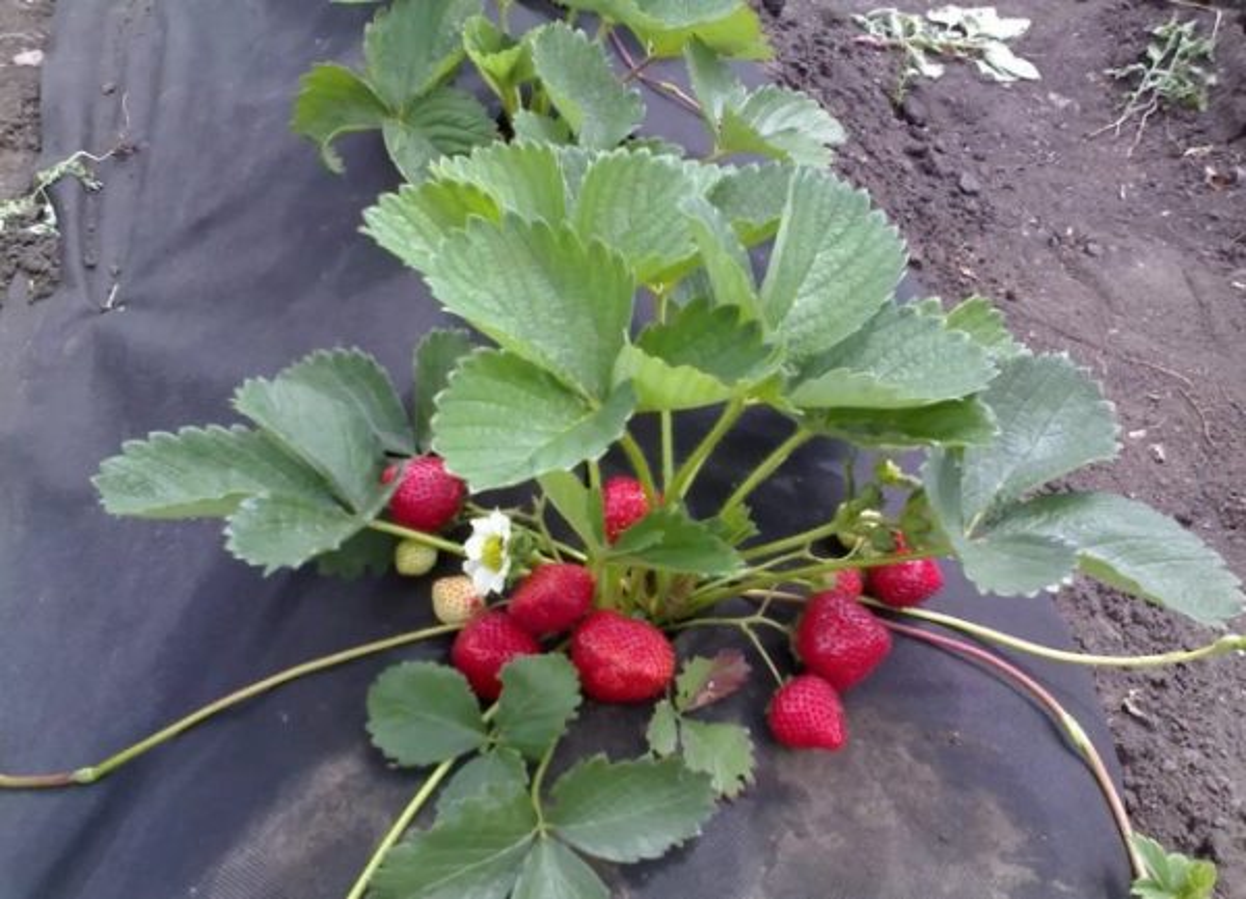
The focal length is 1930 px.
* **the strawberry stalk near <1055, 715> camera depth:** 719 mm
* **the point at <1166, 752> camera depth:** 793 mm
* **the white strawberry flower camera depth:** 658 mm
* **the ripe red strawberry near <621, 659> camera depth:** 669 mm
* **the green leaf near <1134, 551> camera depth:** 631 mm
* **the point at <846, 281> camera depth:** 612 mm
